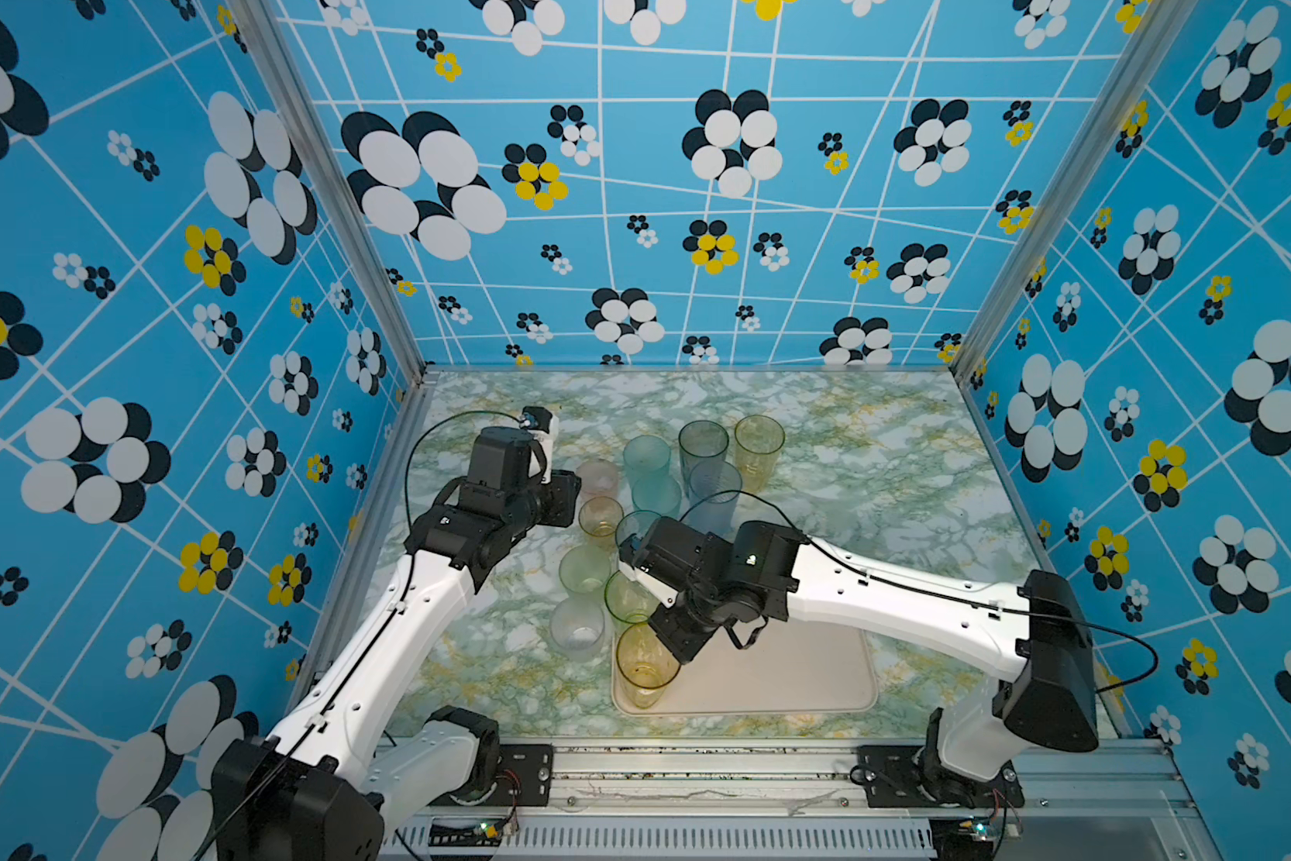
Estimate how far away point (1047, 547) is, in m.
1.01
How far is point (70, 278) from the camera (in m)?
0.54
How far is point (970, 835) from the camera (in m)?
0.71
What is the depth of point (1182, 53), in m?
0.76
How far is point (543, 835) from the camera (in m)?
0.72
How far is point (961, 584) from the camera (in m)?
0.46
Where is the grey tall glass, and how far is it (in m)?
(711, 439), 0.947 m
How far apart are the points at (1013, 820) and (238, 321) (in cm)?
117.1
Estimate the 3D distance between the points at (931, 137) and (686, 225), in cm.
40.9
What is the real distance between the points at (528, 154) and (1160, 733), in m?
1.25
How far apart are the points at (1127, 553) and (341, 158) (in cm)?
135.2
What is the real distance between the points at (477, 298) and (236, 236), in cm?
43.5
